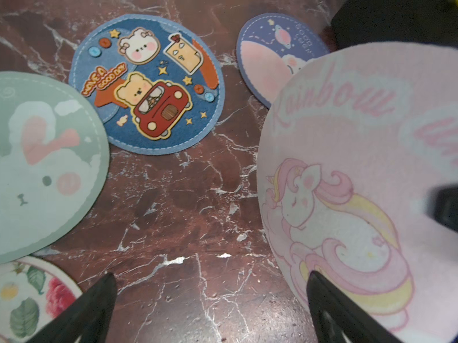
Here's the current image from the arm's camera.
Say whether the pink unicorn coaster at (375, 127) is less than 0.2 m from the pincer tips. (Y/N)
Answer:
Y
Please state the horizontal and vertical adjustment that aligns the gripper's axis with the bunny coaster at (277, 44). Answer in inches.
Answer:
It's 4.2 in to the right and 4.6 in up.
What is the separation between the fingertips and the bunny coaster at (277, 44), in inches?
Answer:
It's 13.1 in.
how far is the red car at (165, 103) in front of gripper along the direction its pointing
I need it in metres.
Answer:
About 0.182 m along the axis.
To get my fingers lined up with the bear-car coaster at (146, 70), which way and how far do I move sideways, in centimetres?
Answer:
It comes to 8.0 cm to the left.
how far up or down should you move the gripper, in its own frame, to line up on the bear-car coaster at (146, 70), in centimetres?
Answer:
Shift 8.4 cm up.
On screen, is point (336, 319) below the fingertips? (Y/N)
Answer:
Y.
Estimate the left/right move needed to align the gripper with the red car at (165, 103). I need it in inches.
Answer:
That's 2.2 in to the left.
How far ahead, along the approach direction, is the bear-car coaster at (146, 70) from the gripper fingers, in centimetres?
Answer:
Around 20.3 cm forward.
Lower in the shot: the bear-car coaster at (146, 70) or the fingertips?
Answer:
In the shot, the fingertips appear lower than the bear-car coaster at (146, 70).
